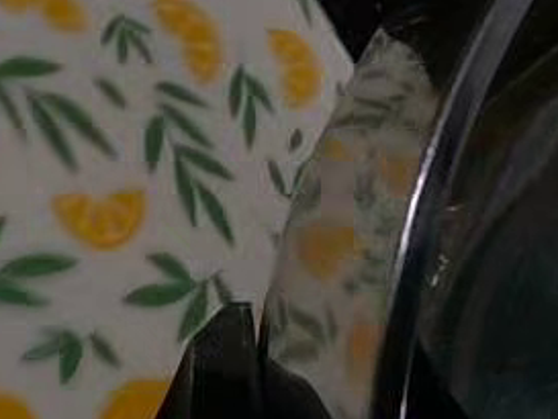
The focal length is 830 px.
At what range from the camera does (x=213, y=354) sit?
3.18 inches

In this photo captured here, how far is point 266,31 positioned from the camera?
194 millimetres

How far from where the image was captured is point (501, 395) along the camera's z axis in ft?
0.423

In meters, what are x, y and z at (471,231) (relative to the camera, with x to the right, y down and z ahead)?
(0.028, 0.003, 0.124)

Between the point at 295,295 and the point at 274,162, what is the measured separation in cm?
10.2

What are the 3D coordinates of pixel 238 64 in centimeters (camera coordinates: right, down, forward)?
(-0.9, -3.2, 18.5)

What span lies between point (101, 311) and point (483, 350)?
6.3 cm

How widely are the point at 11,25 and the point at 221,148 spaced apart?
0.048 metres

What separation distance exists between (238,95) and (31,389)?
0.080m

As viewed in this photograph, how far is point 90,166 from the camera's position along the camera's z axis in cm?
15.2

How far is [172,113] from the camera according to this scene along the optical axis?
16.9 cm

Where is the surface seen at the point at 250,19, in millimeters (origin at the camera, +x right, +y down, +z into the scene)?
(-7, -44, 193)

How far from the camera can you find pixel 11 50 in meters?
0.154

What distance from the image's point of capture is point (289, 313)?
3.02 inches

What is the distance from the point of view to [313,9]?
205 mm

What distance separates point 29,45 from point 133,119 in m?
0.024

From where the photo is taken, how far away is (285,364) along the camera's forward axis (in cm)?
7.6
